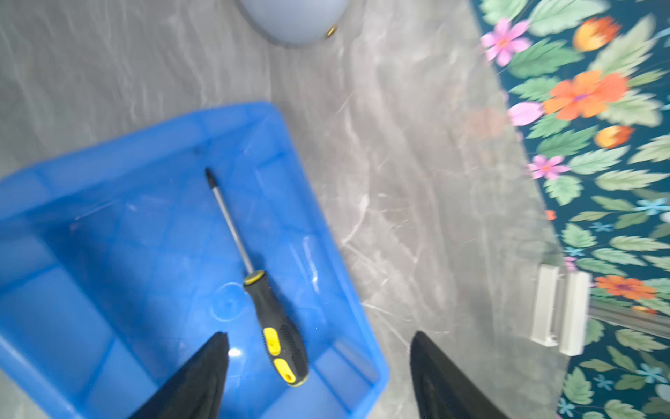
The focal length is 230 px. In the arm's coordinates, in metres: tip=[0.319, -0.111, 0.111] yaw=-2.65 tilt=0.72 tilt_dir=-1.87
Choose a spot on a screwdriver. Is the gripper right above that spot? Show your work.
Screwdriver: pixel (284, 346)
Going straight down, the gripper lands at: (256, 291)
Offset right in the image ≈ 0.017 m
Offset up in the image ≈ -0.036 m
Image right, in the arm's axes = (cos(yaw), sin(yaw)) = (cos(-2.65), sin(-2.65)) = (-0.882, -0.472)
Image up, in the arm's axes = (-sin(yaw), cos(yaw)) = (0.472, -0.882)
Move = offset right * image right + offset up * image up = 0.017 * (-0.882, -0.472) + (-0.036) * (0.472, -0.882) = (-0.032, 0.024) m
Goal = tip + move = (0.319, -0.111) + (-0.032, 0.024) = (0.287, -0.087) m
Length of the move = sqrt((-0.032)^2 + 0.024^2) = 0.040 m
Lined up (within 0.02 m)? 0.040 >= 0.02, so no
